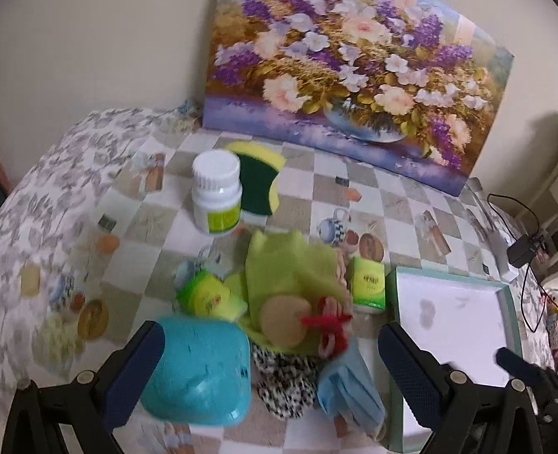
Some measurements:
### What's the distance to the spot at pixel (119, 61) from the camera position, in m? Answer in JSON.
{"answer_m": 0.426}

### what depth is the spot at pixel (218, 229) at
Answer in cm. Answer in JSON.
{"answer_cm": 29.9}

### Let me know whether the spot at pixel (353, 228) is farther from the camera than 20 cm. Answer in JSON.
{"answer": true}

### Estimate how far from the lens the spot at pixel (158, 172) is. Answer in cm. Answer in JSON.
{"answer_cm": 37.1}

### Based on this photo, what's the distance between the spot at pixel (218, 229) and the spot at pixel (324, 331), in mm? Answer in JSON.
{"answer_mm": 172}

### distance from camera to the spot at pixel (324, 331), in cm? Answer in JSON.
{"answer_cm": 19.7}

